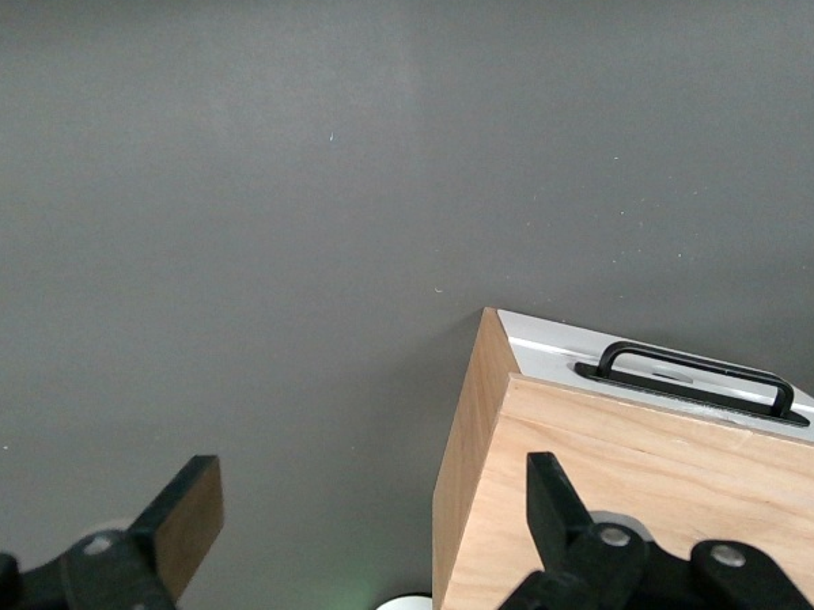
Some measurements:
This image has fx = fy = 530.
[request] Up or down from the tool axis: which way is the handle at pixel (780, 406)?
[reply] down
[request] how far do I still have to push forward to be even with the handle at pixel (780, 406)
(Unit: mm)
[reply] approx. 282mm
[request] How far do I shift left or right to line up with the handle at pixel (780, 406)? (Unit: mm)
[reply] 330mm to the right
